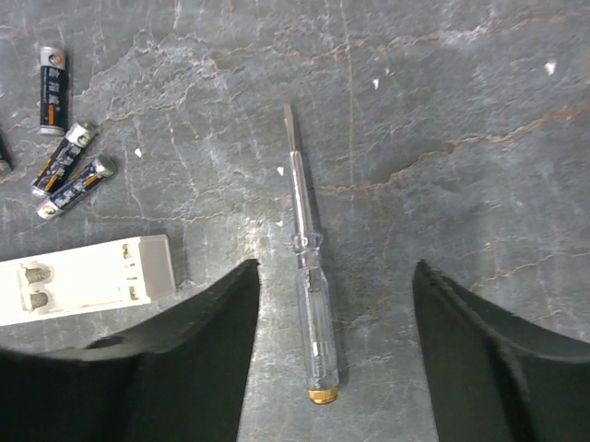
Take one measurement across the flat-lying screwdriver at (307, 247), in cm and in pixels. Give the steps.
Real size ~ 13.0 cm
Opposite edges: (292, 108), (325, 403)
Size in the image = sqrt((325 - 292)**2 + (403 - 108)**2) = 297 px
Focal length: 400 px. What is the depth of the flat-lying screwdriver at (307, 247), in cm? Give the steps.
Distance from the camera = focal length * real size / size in the image = 400 * 13.0 / 297 = 17.5 cm
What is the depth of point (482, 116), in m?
0.169
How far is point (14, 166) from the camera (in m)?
0.203
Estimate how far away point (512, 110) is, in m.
0.167
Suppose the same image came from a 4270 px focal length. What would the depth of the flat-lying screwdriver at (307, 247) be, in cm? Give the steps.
Distance from the camera = focal length * real size / size in the image = 4270 * 13.0 / 297 = 186.9 cm
